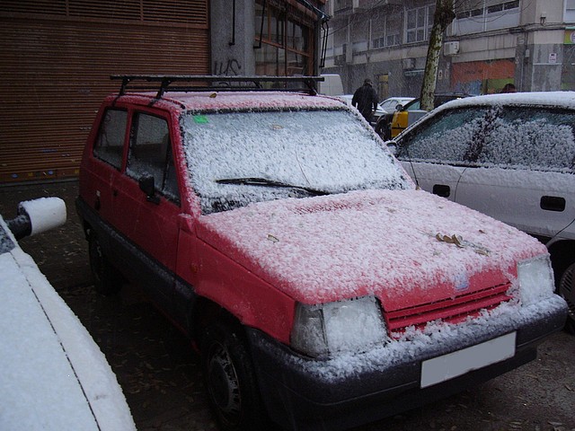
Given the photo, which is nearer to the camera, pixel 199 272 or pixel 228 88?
pixel 199 272

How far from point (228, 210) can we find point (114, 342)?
5.14 ft

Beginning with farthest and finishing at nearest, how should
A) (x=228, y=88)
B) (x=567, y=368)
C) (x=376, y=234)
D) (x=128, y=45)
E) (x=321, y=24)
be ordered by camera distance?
(x=321, y=24) → (x=128, y=45) → (x=228, y=88) → (x=567, y=368) → (x=376, y=234)

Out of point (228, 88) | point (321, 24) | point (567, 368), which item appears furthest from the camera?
point (321, 24)

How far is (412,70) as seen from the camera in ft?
116

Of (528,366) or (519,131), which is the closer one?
(528,366)

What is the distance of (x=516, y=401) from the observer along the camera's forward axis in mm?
3244

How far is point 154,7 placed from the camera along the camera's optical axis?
33.8 ft

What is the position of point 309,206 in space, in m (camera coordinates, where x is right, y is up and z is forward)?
(0.12, 0.05, 3.14)

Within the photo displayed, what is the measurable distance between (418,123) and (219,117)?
2258 millimetres

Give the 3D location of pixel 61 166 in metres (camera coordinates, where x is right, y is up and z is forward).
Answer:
(-3.88, 0.84, 9.88)

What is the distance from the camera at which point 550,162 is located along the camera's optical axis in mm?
4078

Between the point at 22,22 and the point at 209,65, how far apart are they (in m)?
3.32

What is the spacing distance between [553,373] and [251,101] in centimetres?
253

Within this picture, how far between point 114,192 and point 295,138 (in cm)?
145

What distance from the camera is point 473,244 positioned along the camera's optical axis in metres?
2.81

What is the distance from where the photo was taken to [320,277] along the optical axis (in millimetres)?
2352

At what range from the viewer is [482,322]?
2.58m

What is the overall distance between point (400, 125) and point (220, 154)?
11.1 meters

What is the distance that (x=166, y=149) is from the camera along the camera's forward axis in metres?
3.42

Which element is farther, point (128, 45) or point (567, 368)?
point (128, 45)

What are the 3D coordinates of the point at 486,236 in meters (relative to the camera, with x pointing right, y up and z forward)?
(1.02, -0.11, 2.96)

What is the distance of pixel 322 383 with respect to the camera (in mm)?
2203
